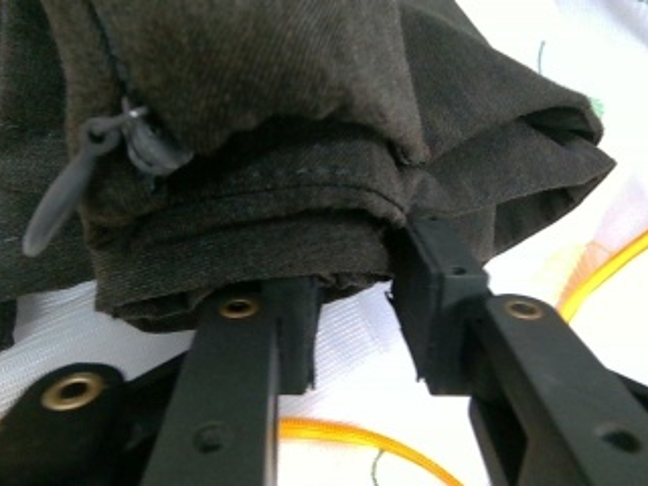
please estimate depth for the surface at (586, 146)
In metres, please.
It's 0.145 m away.
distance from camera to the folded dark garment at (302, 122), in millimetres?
Somewhere near 77 mm.
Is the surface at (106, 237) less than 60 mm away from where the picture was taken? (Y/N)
N
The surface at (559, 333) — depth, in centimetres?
I'd say 6.6 cm.
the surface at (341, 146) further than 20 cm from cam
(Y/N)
N
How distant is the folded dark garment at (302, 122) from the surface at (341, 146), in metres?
Approximately 0.008 m.
